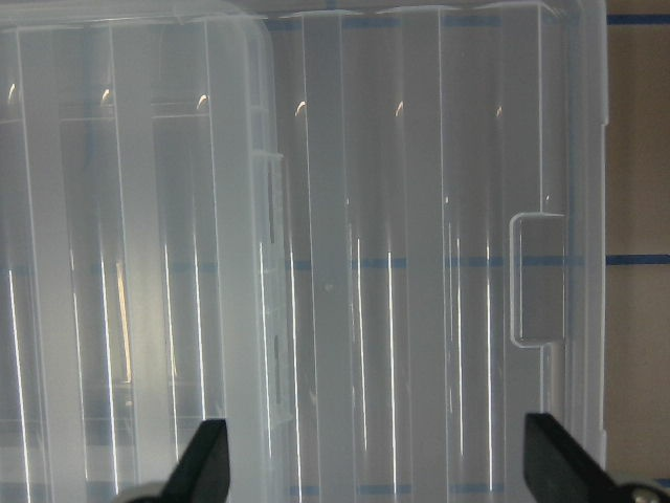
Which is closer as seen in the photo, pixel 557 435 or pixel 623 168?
pixel 557 435

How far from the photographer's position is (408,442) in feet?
1.67

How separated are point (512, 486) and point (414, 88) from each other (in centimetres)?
42.6

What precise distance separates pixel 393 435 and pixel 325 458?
0.08 meters

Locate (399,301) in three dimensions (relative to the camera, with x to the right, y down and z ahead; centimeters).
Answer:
(6.0, 5.4, 49.7)

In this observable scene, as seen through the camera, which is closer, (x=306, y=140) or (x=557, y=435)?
(x=557, y=435)

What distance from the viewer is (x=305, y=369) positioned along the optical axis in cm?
50.1

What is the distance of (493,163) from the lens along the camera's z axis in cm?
48.7

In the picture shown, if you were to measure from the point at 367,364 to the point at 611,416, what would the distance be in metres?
0.26

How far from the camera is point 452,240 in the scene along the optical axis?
0.49 m

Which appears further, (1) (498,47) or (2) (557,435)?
(1) (498,47)

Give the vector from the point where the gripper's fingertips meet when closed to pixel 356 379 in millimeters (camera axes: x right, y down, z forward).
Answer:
(5, 77, 343)

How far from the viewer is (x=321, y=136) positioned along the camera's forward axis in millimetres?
485

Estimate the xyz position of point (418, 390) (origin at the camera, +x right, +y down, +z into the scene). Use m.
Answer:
(0.080, 0.148, 0.504)

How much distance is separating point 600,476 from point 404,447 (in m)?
0.43

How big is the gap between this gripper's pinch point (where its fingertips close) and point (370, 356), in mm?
346

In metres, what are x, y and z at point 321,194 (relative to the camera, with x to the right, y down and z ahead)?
(-0.020, -0.054, 0.489)

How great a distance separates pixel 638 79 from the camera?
0.48 m

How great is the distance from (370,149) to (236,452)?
0.33 m

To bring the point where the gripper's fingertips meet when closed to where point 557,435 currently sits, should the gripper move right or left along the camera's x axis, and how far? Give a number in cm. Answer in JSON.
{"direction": "right", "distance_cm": 4.6}

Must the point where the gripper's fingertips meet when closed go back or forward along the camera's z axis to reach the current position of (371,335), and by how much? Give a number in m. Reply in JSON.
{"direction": "forward", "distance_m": 0.340}

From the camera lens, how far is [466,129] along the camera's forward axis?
48.5cm

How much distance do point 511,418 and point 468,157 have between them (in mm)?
274

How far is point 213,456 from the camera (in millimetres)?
129

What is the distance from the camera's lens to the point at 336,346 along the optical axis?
500 millimetres
